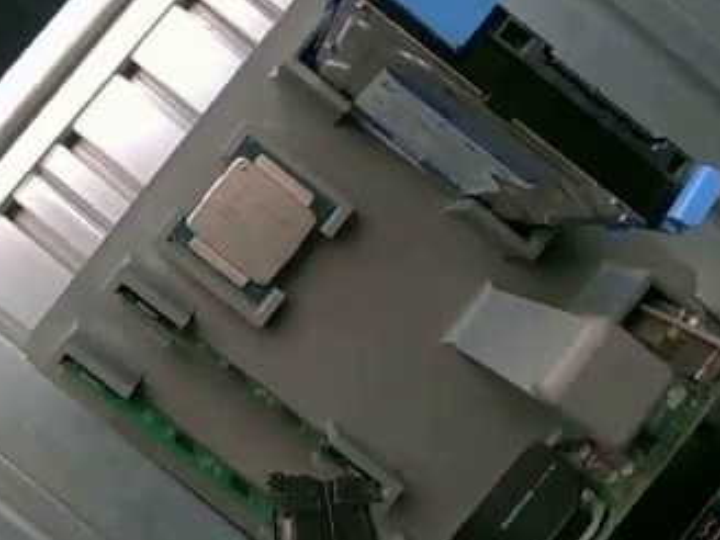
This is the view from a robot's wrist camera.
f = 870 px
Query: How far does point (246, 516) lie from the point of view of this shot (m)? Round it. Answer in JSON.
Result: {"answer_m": 0.38}
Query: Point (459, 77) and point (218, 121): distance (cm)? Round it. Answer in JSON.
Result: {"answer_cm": 16}
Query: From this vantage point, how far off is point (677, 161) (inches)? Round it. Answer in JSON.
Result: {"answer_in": 9}
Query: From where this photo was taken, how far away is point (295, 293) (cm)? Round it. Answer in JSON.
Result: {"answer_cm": 37}
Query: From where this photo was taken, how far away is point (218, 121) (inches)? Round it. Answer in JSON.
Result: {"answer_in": 14}
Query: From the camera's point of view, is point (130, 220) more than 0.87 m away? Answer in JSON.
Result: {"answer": false}
